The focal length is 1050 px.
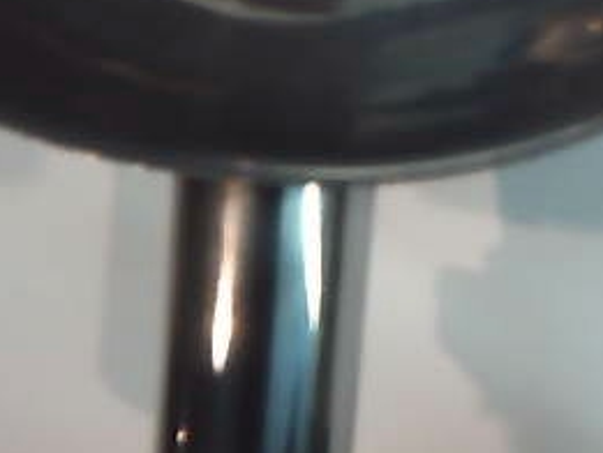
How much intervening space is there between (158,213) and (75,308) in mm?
25

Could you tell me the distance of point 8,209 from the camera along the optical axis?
0.579 feet

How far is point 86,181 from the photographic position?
0.557 ft

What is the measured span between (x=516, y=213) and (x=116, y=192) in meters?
0.062

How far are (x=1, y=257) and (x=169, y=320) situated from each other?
2.9 cm

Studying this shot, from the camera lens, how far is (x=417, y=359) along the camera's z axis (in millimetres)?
167

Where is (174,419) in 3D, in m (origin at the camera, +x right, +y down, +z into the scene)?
(-0.021, 0.032, 0.183)

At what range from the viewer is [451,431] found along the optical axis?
17.2 cm

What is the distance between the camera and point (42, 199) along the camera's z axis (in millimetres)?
174

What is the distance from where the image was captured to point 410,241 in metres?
0.158

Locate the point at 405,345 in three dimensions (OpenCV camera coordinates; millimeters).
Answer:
(16, 19, 167)

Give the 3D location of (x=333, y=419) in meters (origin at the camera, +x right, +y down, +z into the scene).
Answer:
(0.006, 0.032, 0.179)

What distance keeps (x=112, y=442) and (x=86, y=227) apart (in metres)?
0.042

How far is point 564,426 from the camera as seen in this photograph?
0.165 meters

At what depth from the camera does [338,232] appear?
16.1 cm

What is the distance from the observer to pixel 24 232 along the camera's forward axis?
17.8cm
